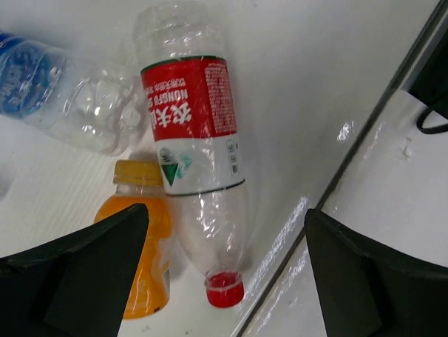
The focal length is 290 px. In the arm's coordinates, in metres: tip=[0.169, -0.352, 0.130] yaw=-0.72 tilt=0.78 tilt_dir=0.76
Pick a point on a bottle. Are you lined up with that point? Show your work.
Bottle: pixel (178, 41)
Spot straight below the gripper: (221, 195)
Error right in the image: about -0.028 m
Error up in the image: about 0.103 m
Image right, in the arm's axes = (cos(yaw), sin(yaw)) = (cos(-0.72), sin(-0.72)) = (0.752, -0.659)
Image up, in the arm's axes = (-sin(yaw), cos(yaw)) = (0.659, 0.752)
Move = error right * image right + error up * image up = -0.028 * (0.752, -0.659) + 0.103 * (0.659, 0.752) = (0.047, 0.096) m
New position = tip + move = (0.169, -0.352) + (0.047, 0.096) = (0.216, -0.256) m
Length of the move = sqrt(0.047^2 + 0.096^2) = 0.107 m
Lined up (within 0.02 m)? 0.107 >= 0.02, so no
